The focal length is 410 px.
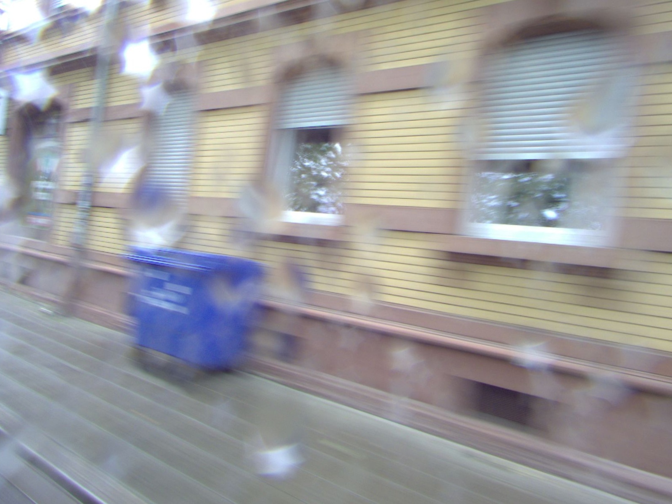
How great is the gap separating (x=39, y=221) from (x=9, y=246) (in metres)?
0.75

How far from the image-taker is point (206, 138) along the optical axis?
18.7 feet

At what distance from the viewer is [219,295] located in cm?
416

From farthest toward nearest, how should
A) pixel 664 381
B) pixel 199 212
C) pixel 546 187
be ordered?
pixel 546 187 → pixel 199 212 → pixel 664 381

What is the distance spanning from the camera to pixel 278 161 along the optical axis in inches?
208

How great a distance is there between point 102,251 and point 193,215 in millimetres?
2197

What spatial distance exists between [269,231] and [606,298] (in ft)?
11.0

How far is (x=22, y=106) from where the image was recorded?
5.67 metres

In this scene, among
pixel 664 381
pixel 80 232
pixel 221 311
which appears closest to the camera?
pixel 664 381

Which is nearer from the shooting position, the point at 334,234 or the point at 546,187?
the point at 334,234

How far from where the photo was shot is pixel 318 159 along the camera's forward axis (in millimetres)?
5841

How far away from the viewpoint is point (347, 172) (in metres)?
4.49

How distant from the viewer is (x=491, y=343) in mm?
3548

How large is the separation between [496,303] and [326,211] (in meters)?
2.32

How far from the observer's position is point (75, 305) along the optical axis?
674 centimetres

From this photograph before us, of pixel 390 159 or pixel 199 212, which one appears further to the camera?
pixel 199 212

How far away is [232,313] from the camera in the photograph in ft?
14.2

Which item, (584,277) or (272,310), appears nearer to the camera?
(584,277)

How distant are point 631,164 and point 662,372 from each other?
59.1 inches

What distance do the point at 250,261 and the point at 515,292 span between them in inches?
118

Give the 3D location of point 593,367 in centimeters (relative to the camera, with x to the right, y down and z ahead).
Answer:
(197, 85, 317)

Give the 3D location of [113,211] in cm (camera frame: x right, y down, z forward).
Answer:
(-354, -61, 657)

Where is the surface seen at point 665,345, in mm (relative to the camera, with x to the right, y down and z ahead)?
(2410, 654, 3036)
